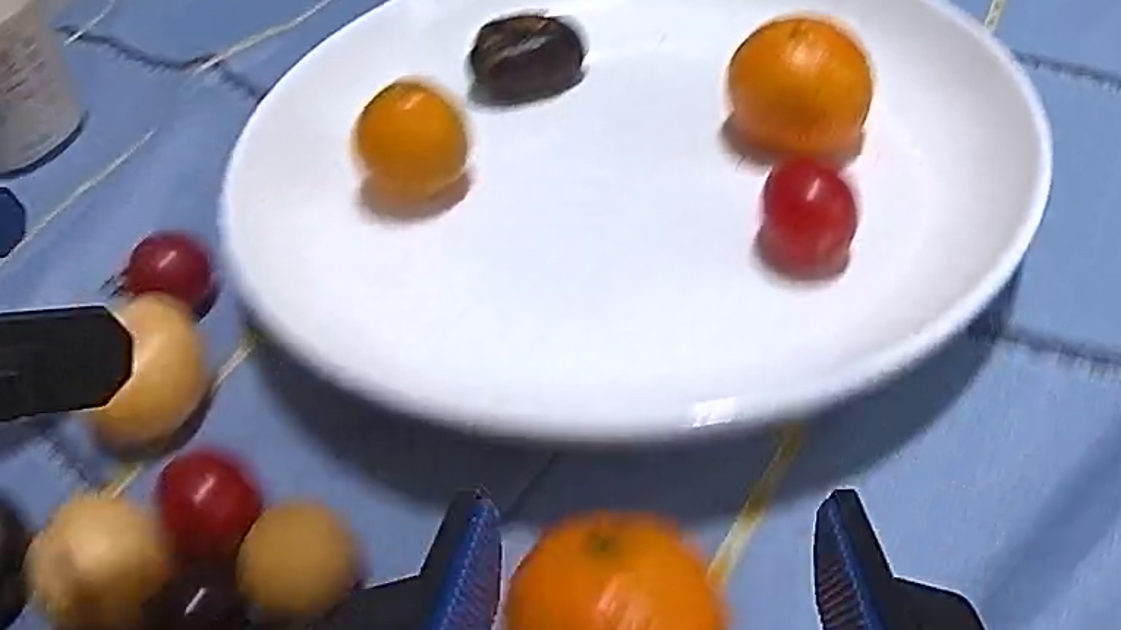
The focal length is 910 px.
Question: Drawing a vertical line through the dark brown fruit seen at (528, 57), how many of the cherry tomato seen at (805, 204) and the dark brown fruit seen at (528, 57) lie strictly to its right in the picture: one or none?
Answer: One.

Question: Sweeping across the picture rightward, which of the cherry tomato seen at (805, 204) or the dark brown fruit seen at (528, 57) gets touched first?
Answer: The dark brown fruit.

